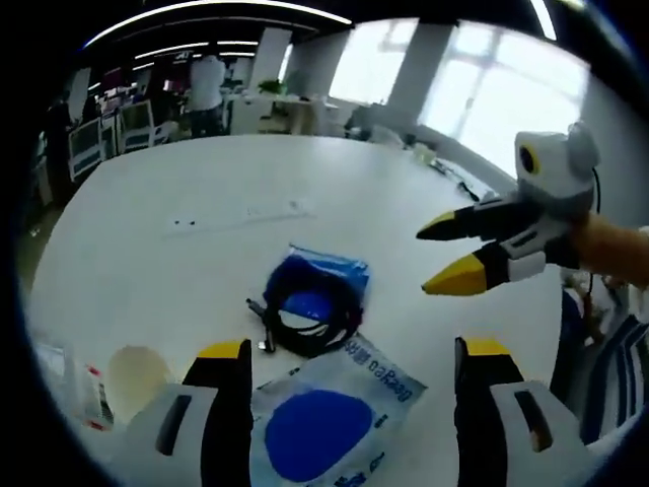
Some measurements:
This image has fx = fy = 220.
pixel x=227, y=110 camera depth - 195.2 centimeters
pixel x=231, y=208-pixel x=391, y=342 closer to camera - Pixel x=391, y=342
pixel x=399, y=211 range from camera - 51.1 centimeters
camera-to-pixel x=375, y=130 distance - 179.1 centimeters
